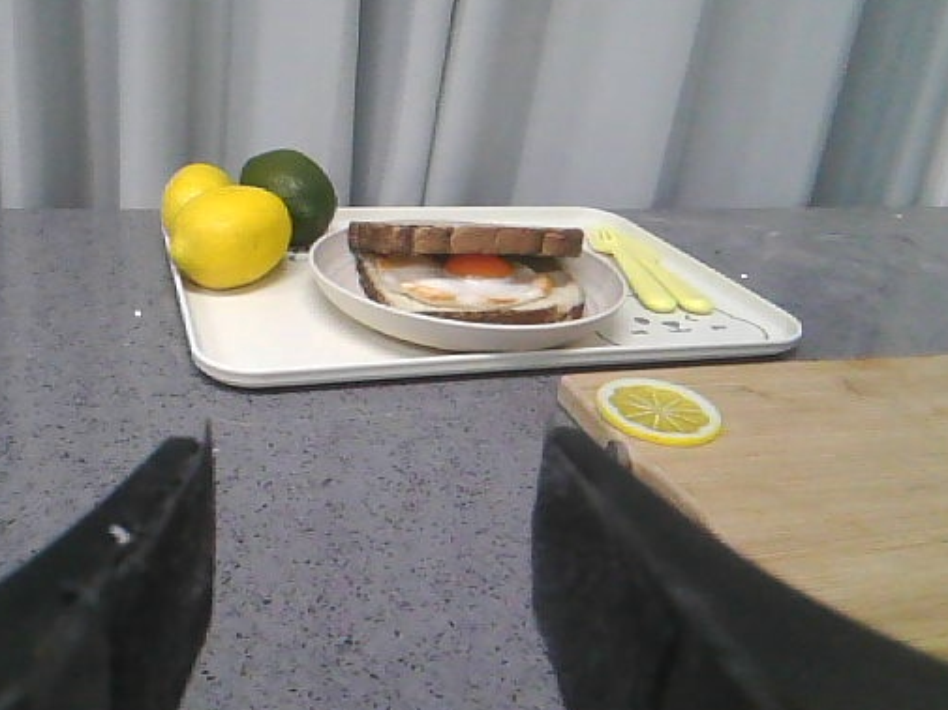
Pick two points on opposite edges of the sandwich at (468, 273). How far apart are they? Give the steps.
True span ~ 13.9 cm
Opposite edges: (356, 271), (572, 275)
Apparent span = sqrt((572 - 356)**2 + (275 - 271)**2) = 216 px
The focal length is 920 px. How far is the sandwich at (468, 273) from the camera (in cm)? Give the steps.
Distance from the camera = focal length * true span / apparent span = 920 * 13.9 / 216 = 59.2 cm
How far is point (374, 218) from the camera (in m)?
0.731
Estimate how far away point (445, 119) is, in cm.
78.0
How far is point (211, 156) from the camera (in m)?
0.771
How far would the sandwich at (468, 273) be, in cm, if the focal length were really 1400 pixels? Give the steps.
Distance from the camera = focal length * true span / apparent span = 1400 * 13.9 / 216 = 90.1 cm
